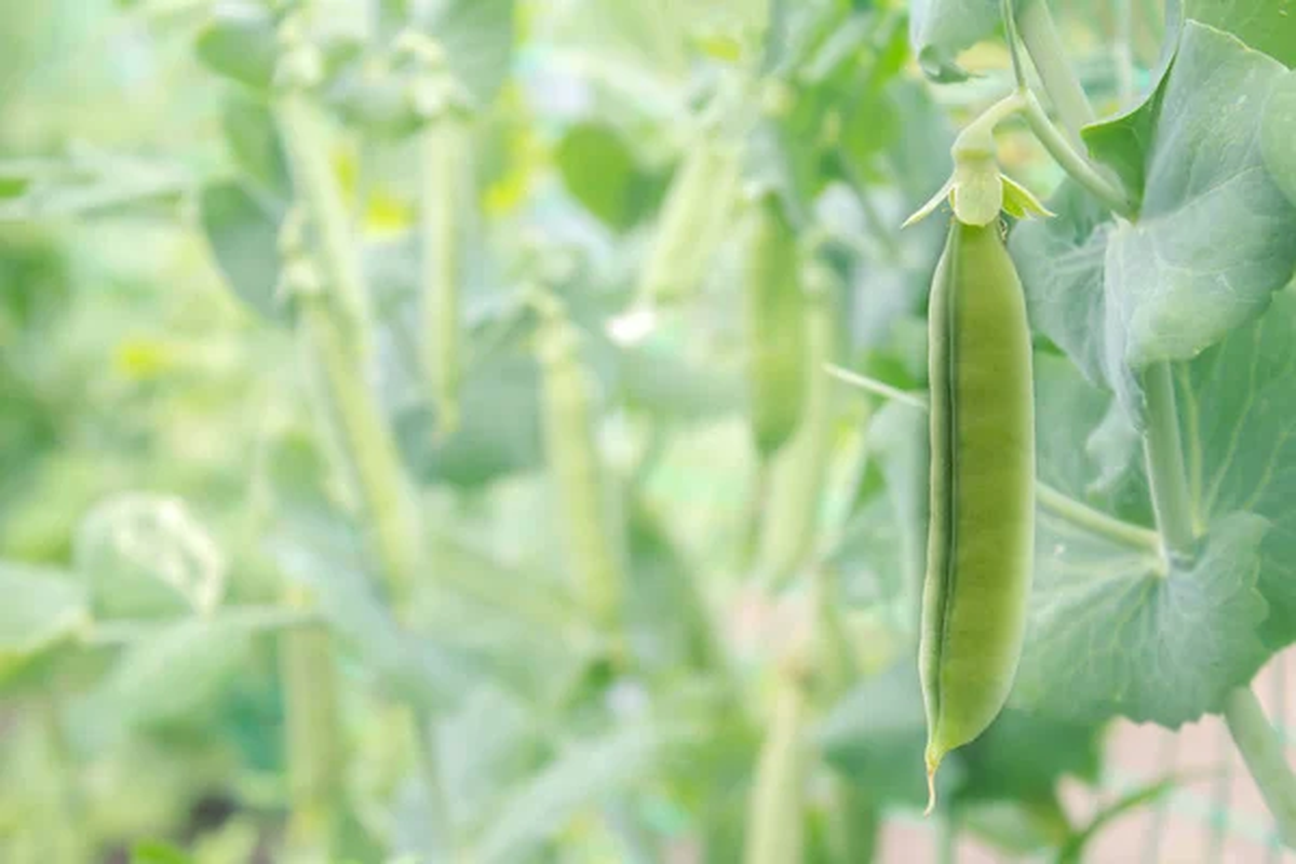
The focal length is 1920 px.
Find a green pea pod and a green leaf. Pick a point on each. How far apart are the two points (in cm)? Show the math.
Green pea pod: at (977, 489), depth ≈ 26.0 cm
Green leaf: at (1141, 625), depth ≈ 33.5 cm
Offset across the image ≈ 4.9 cm
Depth offset = 33.5 - 26.0 = 7.5 cm
Total distance = sqrt(offset across the image^2 + depth offset^2) = sqrt(4.9^2 + 7.5^2) = 9.0 cm
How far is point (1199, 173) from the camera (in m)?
0.287
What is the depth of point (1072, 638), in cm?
33.9
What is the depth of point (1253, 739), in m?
0.322
